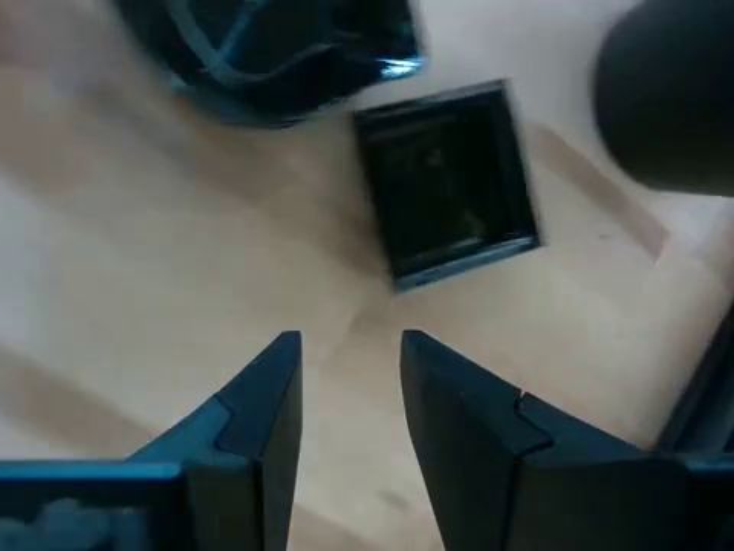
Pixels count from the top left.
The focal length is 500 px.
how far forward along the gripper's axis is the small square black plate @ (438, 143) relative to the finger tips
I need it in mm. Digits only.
92

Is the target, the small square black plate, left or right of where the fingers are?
right

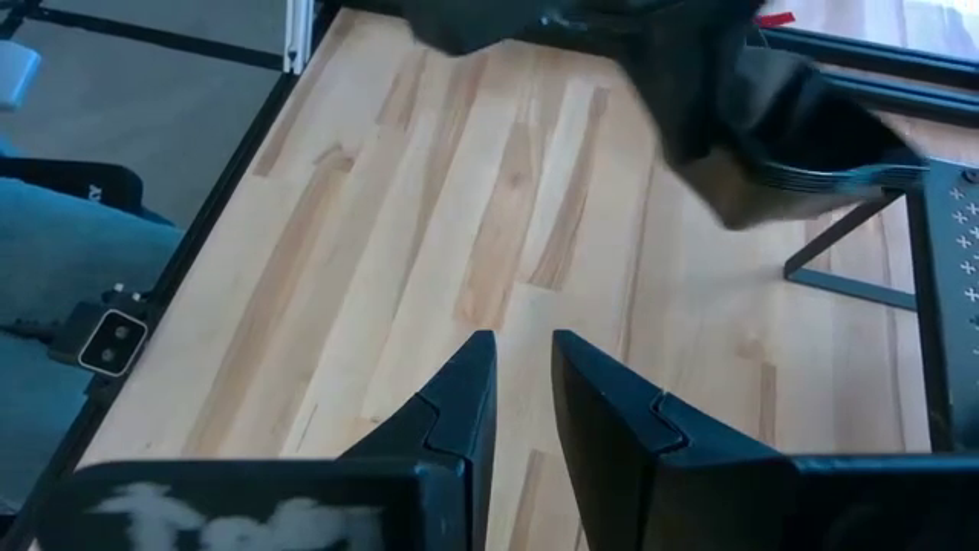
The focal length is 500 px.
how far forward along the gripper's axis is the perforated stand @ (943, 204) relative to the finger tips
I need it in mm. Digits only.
180

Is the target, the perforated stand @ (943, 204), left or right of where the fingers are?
right

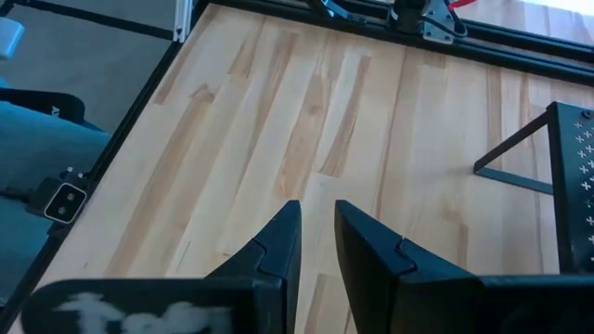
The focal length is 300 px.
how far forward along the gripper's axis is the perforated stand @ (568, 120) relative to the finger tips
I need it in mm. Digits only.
188

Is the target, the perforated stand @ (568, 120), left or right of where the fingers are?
right

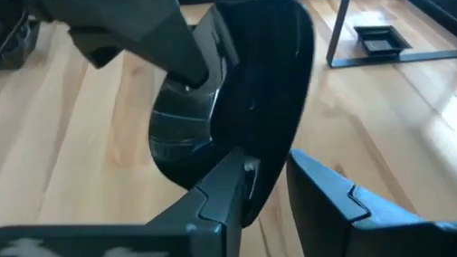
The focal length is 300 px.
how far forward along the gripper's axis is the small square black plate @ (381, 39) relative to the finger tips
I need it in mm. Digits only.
347

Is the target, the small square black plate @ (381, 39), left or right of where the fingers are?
right

